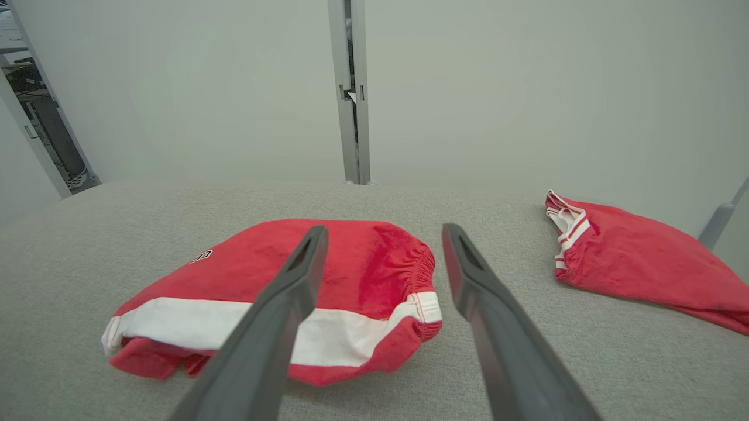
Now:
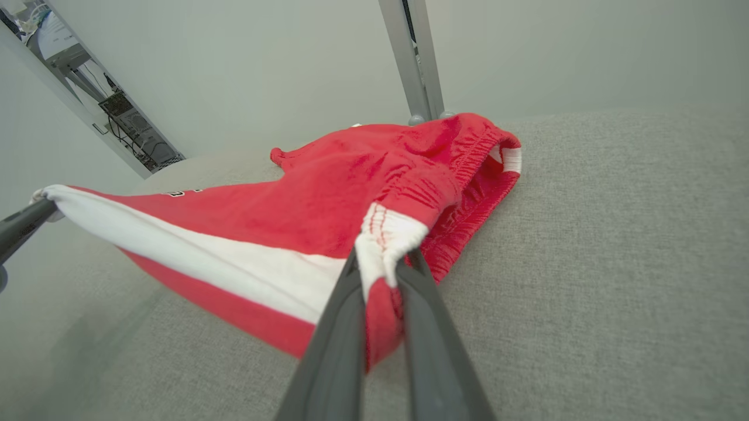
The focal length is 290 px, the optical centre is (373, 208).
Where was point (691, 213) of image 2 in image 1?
[489, 226]
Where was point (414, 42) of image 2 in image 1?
[356, 131]
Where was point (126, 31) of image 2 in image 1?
[96, 56]
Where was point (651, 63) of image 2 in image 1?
[492, 172]
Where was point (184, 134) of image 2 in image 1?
[114, 158]
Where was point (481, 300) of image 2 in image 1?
hidden
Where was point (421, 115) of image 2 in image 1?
[352, 181]
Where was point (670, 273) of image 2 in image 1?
[477, 244]
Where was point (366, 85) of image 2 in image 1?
[315, 151]
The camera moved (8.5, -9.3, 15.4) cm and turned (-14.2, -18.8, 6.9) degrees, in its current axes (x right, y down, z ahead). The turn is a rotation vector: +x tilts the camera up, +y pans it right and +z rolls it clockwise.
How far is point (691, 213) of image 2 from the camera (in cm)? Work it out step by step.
Match in image 1: (489, 226)
Lens distortion: too large to triangulate
Depth: about 16.0 cm
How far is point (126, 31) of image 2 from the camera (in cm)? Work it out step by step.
Match in image 1: (96, 56)
Lens distortion: too large to triangulate
Depth: about 75.7 cm
